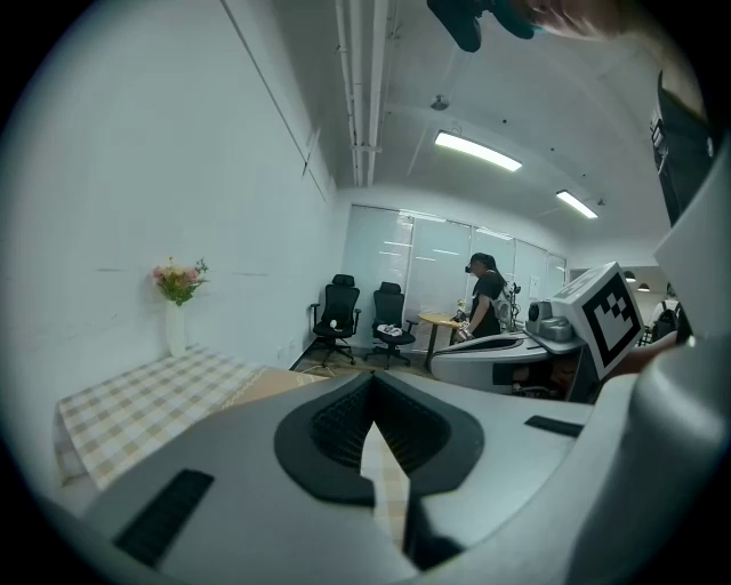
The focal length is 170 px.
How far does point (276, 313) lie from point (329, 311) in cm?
114.2

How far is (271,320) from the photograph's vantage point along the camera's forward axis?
121.7 centimetres

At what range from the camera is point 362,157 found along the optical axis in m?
1.962

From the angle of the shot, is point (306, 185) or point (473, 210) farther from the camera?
point (473, 210)

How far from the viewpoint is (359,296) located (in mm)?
2663

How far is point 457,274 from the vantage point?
107.40 inches

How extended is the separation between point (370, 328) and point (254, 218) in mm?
2175

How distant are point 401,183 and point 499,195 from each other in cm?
205.0

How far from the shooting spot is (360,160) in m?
1.998

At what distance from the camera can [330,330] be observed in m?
2.084

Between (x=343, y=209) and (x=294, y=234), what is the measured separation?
1.458 metres

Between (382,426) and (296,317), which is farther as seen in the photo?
(296,317)

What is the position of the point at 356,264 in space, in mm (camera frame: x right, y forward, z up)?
(-188, 2664, 388)

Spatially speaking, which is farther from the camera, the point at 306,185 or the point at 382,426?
the point at 306,185

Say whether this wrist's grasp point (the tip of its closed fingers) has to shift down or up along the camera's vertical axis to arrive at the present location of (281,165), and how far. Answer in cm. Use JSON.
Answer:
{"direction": "up", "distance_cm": 93.9}

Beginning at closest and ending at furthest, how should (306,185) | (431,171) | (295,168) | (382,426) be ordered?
(382,426) → (295,168) → (306,185) → (431,171)

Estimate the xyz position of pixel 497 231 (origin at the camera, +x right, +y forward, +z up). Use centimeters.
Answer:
(243.4, 274.5, 110.1)

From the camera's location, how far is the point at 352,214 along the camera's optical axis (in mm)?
2642

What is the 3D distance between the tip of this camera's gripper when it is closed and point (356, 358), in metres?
2.386

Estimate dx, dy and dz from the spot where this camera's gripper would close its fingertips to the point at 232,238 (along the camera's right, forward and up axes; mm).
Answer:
(-696, 609, 311)

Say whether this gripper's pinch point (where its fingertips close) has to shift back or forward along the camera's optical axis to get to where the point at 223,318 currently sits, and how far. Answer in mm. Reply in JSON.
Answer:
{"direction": "forward", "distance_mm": 603}

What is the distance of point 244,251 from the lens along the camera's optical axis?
835 millimetres

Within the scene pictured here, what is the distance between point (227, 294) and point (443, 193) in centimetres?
329.1

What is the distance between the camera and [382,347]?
2.559m

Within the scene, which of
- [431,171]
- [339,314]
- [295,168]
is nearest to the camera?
[295,168]

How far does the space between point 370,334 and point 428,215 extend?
218.2cm

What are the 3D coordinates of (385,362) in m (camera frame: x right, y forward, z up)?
(0.226, 2.252, -1.009)
